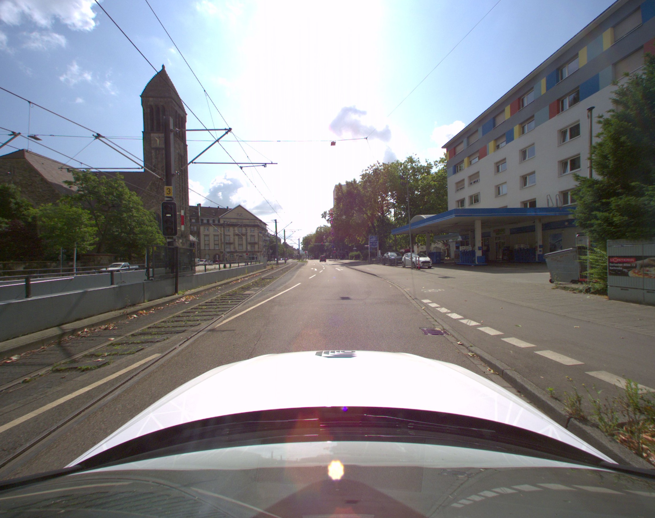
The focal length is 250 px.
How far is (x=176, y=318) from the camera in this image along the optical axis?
6.41 meters

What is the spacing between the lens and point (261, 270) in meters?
25.7

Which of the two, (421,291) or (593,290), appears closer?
(593,290)

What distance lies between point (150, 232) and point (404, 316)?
39.3 m

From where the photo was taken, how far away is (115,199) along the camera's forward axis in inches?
1319

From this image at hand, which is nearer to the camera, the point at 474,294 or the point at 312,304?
the point at 312,304

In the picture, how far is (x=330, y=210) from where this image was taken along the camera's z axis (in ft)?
177

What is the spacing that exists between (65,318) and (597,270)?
13.7 meters

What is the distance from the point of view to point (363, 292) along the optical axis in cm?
1040

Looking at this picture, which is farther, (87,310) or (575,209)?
(575,209)

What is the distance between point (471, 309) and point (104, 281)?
67.7ft

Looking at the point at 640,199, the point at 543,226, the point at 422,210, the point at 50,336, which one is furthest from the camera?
the point at 422,210

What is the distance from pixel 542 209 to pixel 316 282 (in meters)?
20.9

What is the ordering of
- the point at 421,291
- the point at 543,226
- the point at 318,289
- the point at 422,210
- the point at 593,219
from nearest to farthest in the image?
the point at 593,219 < the point at 421,291 < the point at 318,289 < the point at 543,226 < the point at 422,210

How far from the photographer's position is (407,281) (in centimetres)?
1379

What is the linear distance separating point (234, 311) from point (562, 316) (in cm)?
800

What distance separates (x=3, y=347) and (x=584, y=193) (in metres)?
13.8

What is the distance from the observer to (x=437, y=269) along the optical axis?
19842 mm

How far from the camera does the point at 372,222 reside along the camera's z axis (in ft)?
188

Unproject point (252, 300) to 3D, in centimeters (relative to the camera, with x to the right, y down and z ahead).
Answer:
(-285, 151, 882)

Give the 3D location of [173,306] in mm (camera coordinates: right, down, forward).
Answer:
(-5192, 1571, 8027)

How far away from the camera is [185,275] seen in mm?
10220

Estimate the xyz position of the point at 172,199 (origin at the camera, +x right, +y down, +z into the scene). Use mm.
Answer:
(-6314, -2266, 9678)
